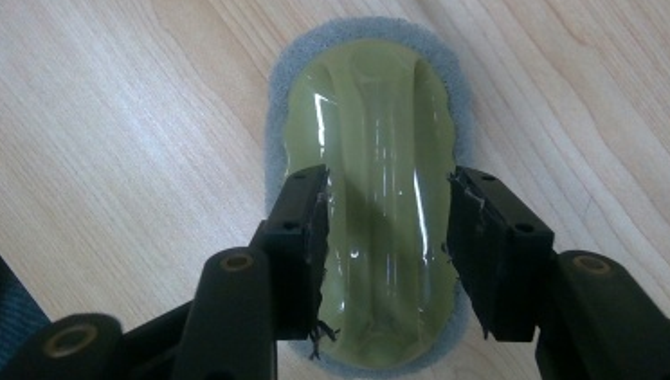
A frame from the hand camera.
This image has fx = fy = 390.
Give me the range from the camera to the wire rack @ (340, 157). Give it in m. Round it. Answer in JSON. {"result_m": null}
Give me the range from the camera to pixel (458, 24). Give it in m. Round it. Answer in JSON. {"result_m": 0.17}
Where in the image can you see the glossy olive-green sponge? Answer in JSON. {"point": [375, 135]}
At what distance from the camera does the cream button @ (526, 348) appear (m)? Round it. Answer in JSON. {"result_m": null}
